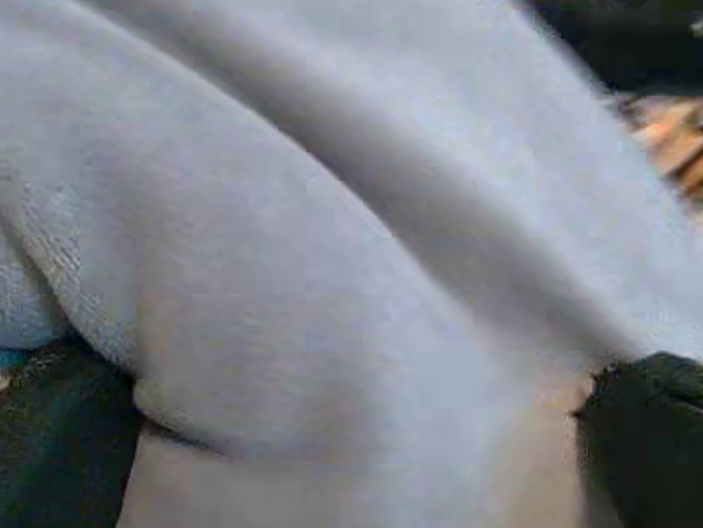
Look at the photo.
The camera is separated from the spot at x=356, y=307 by 81 mm.
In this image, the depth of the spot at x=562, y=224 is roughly 111 mm.
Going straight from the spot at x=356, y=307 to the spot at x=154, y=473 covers 30 mm.
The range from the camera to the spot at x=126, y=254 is 81 mm.
